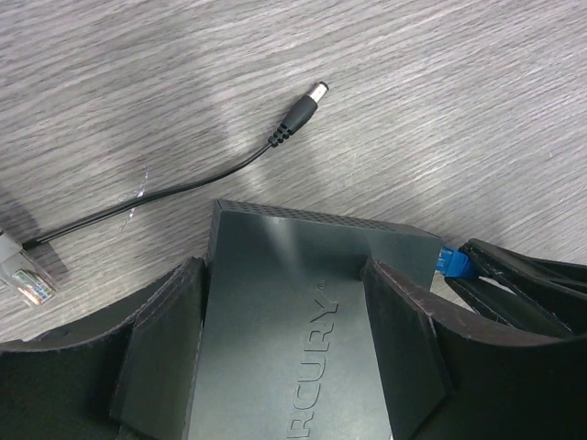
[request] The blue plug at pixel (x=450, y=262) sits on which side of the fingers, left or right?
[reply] right
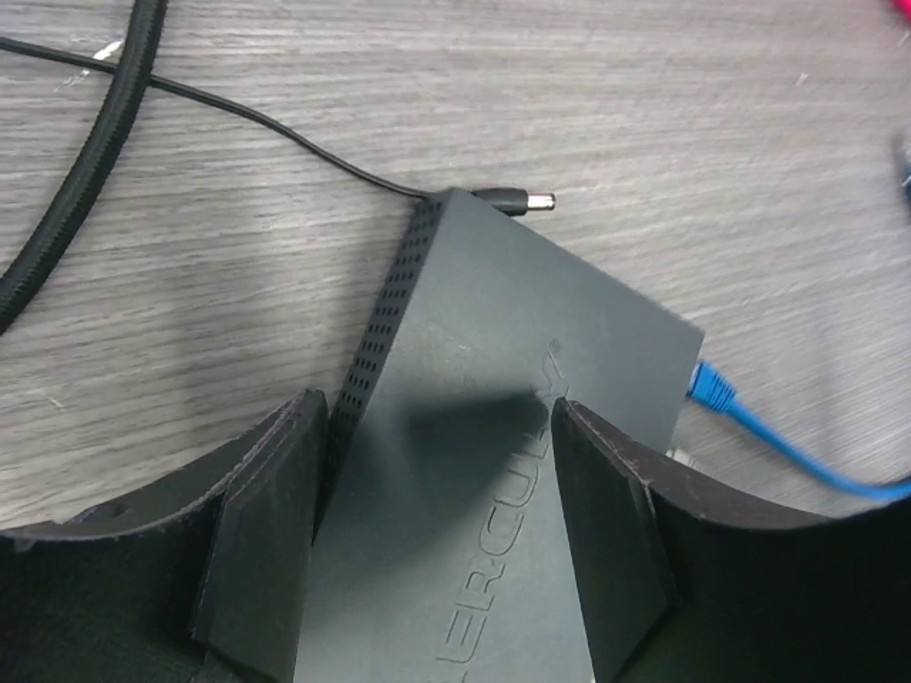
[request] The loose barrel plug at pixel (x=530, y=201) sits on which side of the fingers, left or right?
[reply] right
